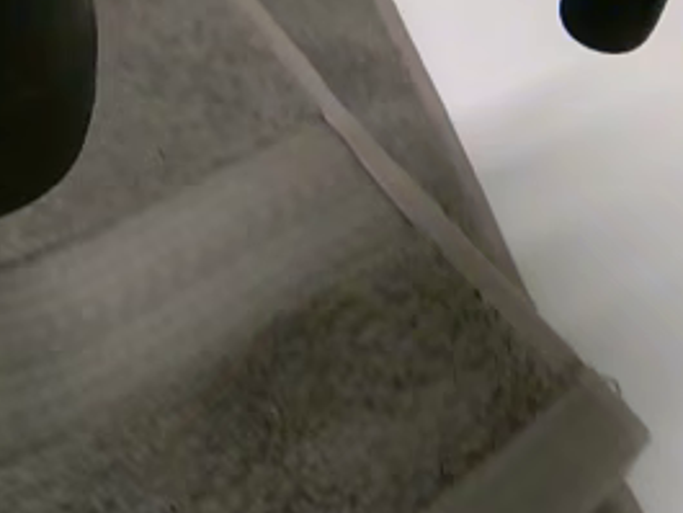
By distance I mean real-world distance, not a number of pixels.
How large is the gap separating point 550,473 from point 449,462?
2.2cm

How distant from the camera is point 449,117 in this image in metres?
0.278

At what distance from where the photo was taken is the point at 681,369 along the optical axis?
9.85 inches

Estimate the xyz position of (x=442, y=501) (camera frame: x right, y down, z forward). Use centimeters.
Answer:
(2.1, 5.0, 21.4)

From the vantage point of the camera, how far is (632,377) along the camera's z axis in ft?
0.804

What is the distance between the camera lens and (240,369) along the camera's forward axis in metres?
0.221

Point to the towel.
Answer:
[27, 503]

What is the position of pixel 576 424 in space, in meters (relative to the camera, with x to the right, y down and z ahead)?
(0.053, 0.037, 0.230)

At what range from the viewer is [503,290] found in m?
0.246

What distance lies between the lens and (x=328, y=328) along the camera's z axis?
0.230 metres

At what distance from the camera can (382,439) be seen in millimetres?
218

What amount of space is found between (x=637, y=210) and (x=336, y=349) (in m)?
0.100

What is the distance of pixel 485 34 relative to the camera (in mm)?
300
